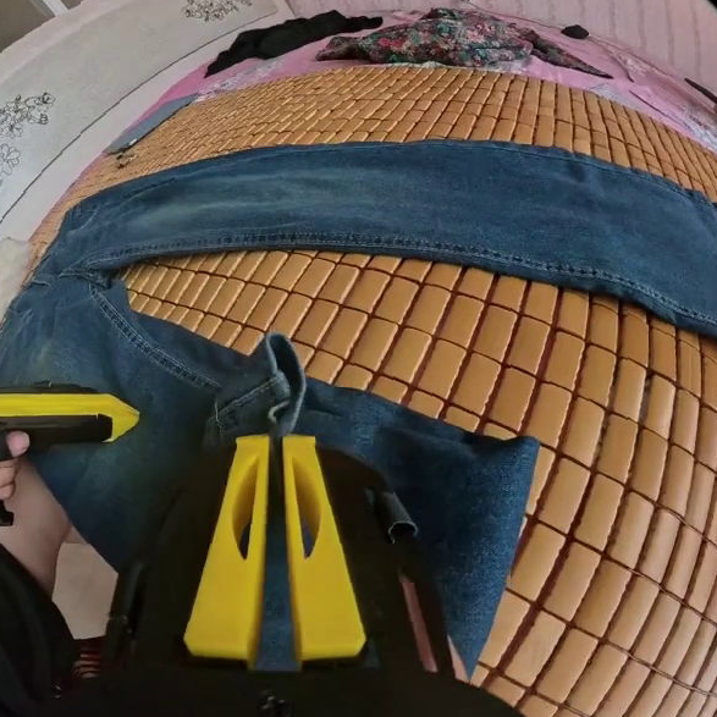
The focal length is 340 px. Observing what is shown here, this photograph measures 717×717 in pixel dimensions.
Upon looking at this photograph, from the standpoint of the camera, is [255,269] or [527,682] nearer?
[527,682]

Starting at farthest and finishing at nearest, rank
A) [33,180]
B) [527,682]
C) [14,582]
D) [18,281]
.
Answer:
[33,180] → [18,281] → [14,582] → [527,682]

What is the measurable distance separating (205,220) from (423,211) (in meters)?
0.22

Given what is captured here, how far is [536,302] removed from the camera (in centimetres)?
23.2

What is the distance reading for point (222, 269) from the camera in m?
0.30

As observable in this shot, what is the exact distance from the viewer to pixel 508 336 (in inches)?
8.76

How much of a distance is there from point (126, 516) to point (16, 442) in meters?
0.10

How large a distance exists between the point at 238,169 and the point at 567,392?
1.333ft

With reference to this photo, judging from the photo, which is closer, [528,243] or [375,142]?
[528,243]

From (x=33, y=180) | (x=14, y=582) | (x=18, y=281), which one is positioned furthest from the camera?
(x=33, y=180)

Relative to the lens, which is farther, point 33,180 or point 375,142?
point 33,180

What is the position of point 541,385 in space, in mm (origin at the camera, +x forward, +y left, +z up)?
(202, -114, -11)

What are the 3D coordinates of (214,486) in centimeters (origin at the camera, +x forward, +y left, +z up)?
(8.2, 3.9, -3.4)

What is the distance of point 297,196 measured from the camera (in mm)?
329

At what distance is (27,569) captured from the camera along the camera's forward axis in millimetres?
199

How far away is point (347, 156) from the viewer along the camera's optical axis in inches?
13.63

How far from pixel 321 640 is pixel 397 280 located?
241 millimetres

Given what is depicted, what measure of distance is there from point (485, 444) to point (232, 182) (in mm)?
383

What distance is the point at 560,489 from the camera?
0.553ft

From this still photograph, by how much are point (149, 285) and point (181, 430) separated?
0.646ft

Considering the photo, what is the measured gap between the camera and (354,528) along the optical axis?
76 mm

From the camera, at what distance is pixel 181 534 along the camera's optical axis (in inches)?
2.53

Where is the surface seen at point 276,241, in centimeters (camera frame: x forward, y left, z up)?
(29.9, 6.9, 10.7)
